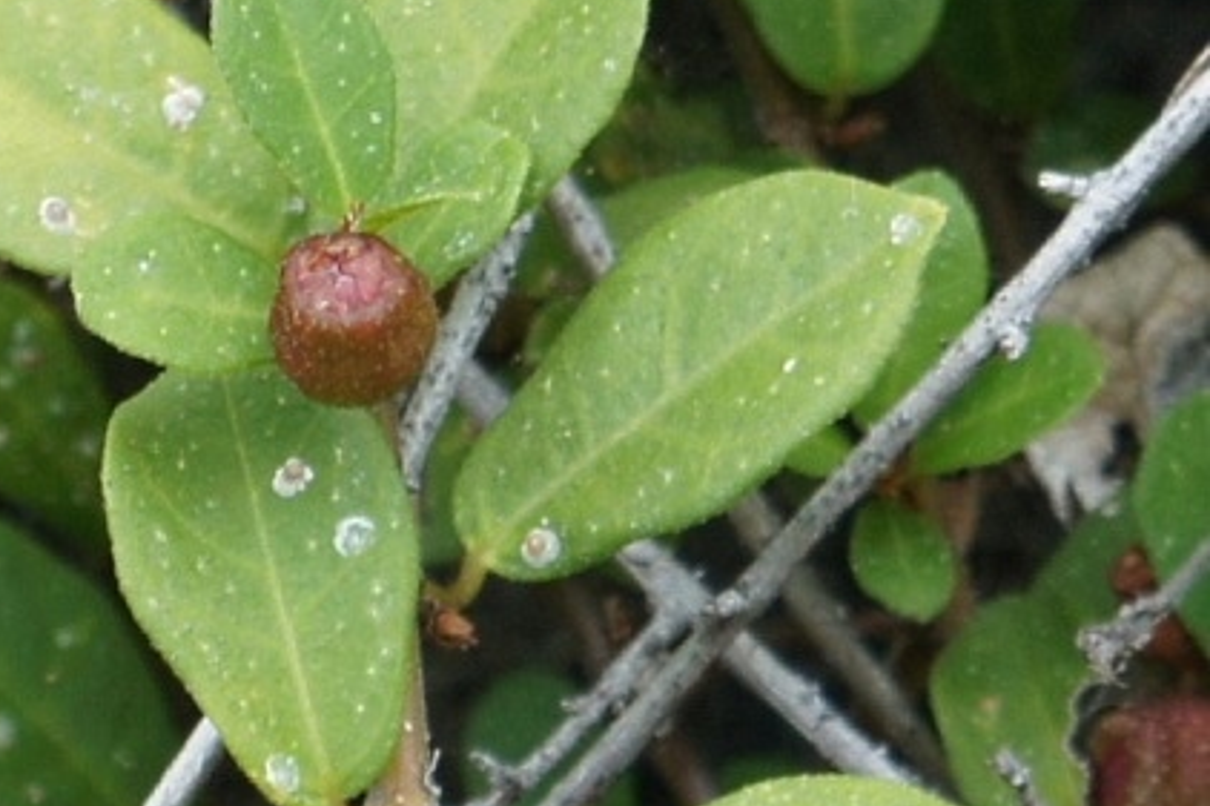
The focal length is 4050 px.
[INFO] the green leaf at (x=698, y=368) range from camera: 8 in.
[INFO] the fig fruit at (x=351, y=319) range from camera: 7 in.
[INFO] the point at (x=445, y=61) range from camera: 8 in.
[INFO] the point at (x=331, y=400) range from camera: 8 in.
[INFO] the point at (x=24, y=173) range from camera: 8 in.
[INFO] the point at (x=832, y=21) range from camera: 10 in.
